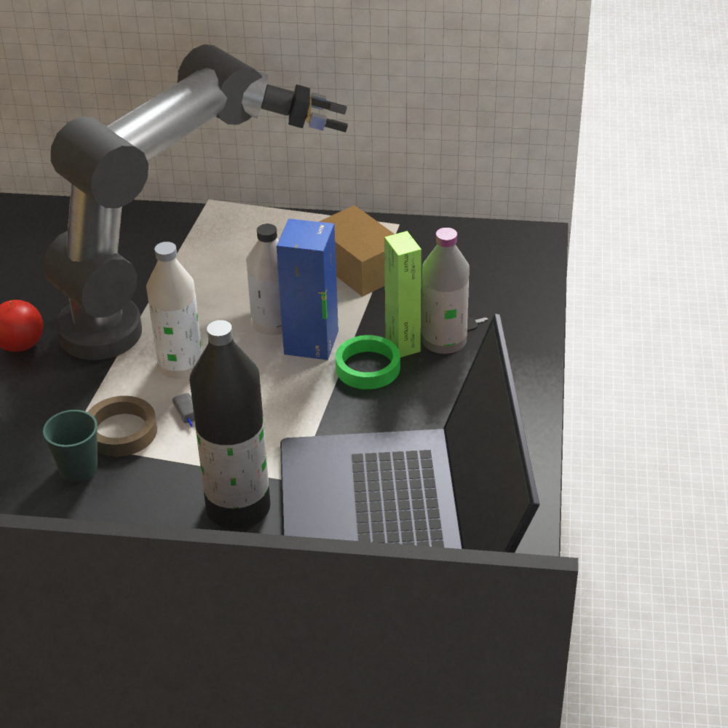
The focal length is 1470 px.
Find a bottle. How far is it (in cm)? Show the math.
Location: (445, 295)
Opposite edges: (422, 290), (468, 291)
Span in the image = √((468 - 422)² + (291 - 290)²) = 46 px
Physical span ≈ 6.8 cm
Depth = focal length × physical span / span in the image = 1470 × 6.8 / 46 = 217.3 cm
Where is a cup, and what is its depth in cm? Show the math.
Location: (73, 443)
Opposite edges: (70, 410), (70, 480)
Span in the image = 480 - 410 = 70 px
Physical span ≈ 9.7 cm
Depth = focal length × physical span / span in the image = 1470 × 9.7 / 70 = 203.7 cm
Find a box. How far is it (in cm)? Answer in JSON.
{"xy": [402, 293], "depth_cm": 214.7}
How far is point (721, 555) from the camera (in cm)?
282.6
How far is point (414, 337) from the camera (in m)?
2.211
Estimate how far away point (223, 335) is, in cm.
178.5
